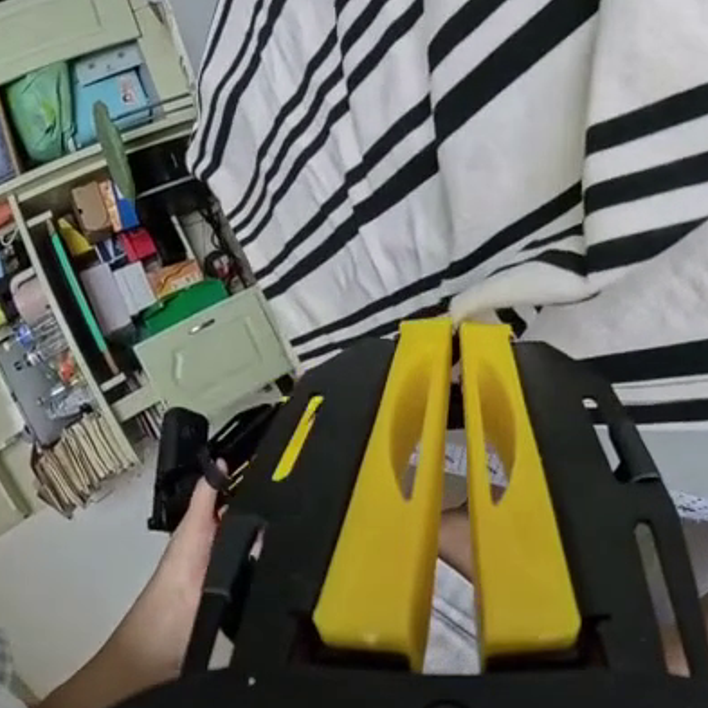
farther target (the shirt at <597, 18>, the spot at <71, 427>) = The spot at <71, 427>.
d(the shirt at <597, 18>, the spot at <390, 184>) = 0.17 metres.
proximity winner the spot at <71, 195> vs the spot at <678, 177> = The spot at <678, 177>.
